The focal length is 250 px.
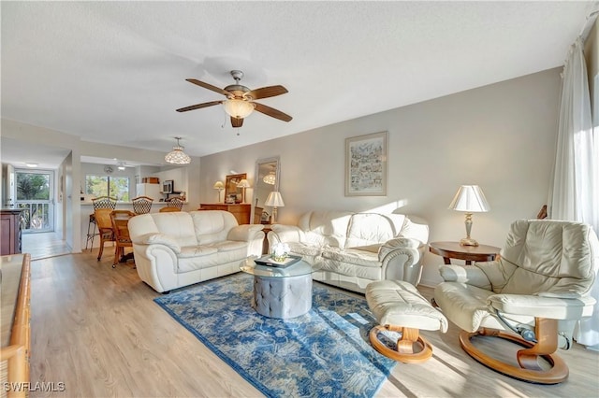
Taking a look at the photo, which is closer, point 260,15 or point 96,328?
point 260,15

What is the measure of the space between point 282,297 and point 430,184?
7.96 ft

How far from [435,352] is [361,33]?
256cm

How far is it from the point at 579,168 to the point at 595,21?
1114mm

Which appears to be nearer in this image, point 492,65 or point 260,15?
point 260,15

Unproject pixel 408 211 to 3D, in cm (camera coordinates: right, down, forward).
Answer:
(155, 18, 348)

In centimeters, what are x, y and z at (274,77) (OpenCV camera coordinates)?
(-26, -129, 259)

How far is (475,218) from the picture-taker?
2959 millimetres

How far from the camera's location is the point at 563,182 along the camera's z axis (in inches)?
83.6

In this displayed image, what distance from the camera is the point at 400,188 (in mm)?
3555

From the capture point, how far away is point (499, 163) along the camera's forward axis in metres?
2.80

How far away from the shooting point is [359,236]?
3.54 meters

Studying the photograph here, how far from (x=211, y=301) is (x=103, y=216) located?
3379 millimetres

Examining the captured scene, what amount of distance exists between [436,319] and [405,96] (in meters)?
2.64

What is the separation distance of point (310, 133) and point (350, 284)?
2.86 metres

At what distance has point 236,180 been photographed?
20.6ft

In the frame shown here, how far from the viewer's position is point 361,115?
3875 millimetres

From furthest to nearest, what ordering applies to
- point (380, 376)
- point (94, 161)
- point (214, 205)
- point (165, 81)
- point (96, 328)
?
1. point (94, 161)
2. point (214, 205)
3. point (165, 81)
4. point (96, 328)
5. point (380, 376)

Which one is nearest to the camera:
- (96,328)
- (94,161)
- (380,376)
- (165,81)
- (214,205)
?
(380,376)

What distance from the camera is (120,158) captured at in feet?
19.3

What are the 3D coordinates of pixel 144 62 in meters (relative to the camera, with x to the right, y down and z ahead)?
(-1.47, -1.30, 2.33)

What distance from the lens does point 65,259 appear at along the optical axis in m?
4.55

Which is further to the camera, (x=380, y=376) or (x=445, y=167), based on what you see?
(x=445, y=167)
